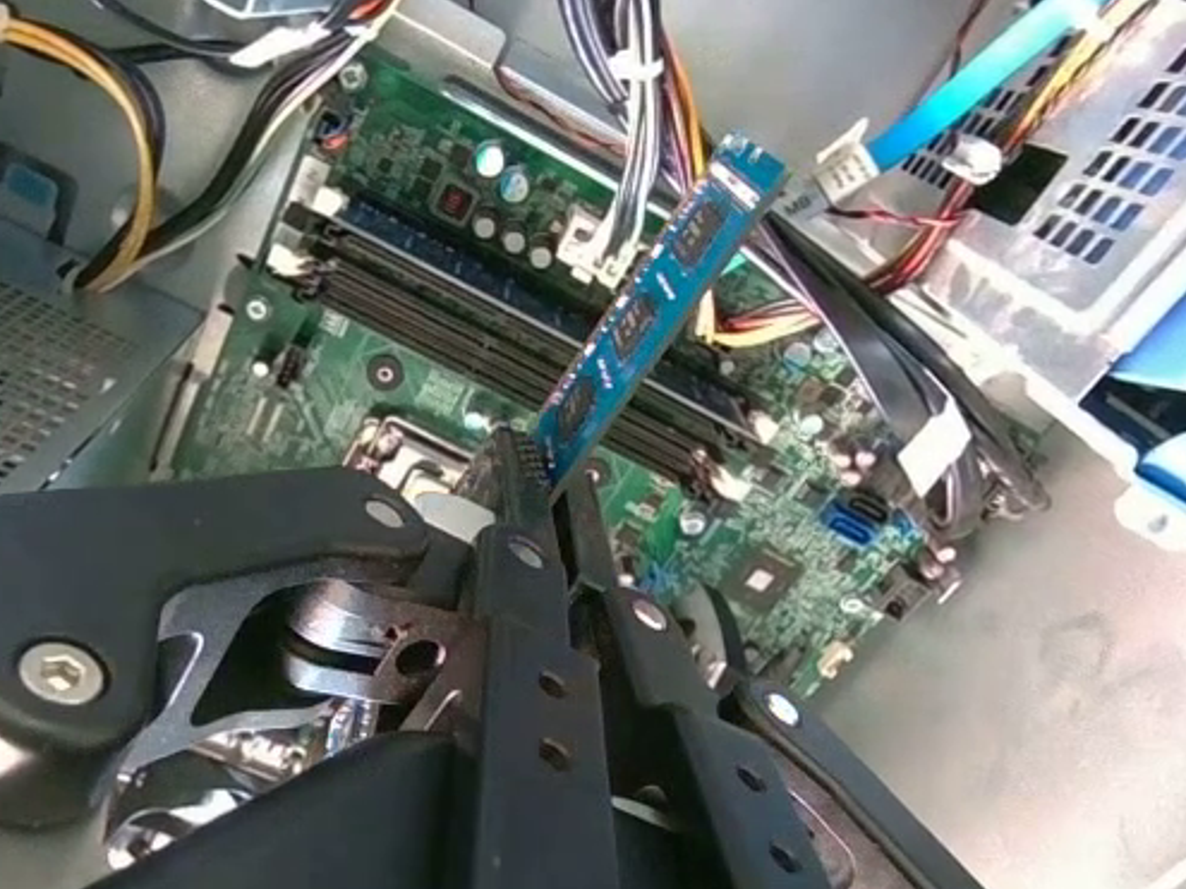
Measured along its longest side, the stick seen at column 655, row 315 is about 57mm.
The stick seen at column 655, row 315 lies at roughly 149mm from the camera.
